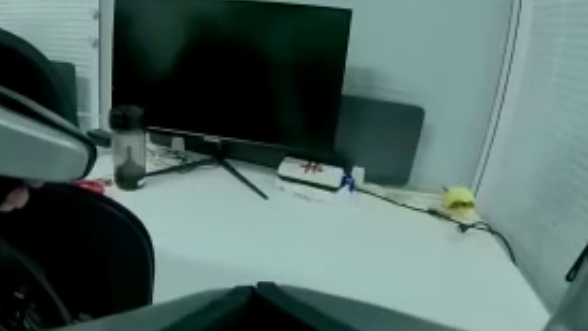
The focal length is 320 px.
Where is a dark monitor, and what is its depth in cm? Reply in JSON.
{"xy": [232, 72], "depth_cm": 77.8}
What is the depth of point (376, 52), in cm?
85.6
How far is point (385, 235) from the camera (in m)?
0.664
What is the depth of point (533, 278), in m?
0.539
